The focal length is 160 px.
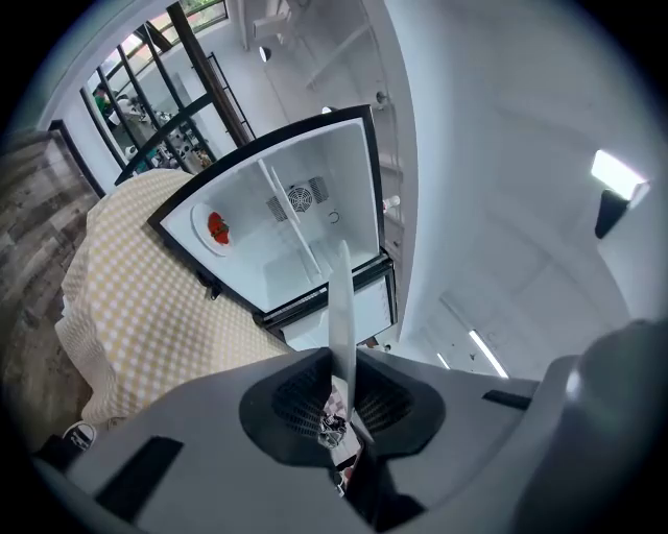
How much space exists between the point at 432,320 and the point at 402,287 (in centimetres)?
258.0

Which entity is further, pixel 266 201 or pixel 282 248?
pixel 282 248

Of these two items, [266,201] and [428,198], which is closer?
[266,201]

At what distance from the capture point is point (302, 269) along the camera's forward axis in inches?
21.10

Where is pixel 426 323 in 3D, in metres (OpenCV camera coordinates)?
(3.033, 1.859, 4.697)

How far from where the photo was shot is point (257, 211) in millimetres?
458

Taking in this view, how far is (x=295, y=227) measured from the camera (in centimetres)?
36.7

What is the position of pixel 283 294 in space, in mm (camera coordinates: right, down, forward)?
(-169, 85, 491)

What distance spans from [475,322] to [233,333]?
4255mm

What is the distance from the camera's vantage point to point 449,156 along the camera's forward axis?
3.780 ft

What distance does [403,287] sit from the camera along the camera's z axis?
2.824m

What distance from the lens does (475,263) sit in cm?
227.8

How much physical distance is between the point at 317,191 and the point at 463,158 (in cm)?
182.9

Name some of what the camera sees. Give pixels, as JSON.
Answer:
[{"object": "plate", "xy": [341, 312]}]

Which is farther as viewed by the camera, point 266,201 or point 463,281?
point 463,281

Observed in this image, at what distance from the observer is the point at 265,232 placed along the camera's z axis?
515mm

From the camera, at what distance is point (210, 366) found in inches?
9.12

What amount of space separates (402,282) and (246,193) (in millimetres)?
2842
